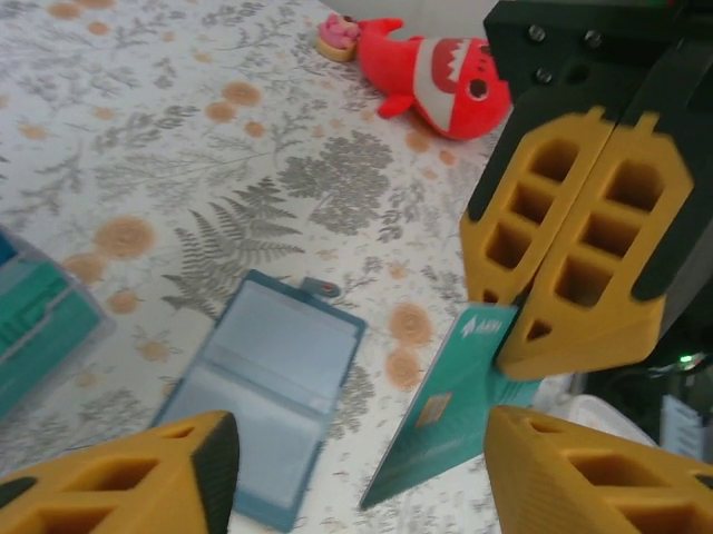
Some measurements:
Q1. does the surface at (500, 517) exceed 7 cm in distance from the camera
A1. Yes.

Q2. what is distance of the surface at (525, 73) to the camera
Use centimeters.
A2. 13.2 cm.

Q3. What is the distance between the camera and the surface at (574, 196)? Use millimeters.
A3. 102 mm.

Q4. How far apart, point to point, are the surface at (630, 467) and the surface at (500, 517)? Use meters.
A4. 0.029 m.

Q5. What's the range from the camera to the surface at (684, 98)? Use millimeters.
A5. 92 mm.

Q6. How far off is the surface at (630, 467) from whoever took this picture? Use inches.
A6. 2.7 in.

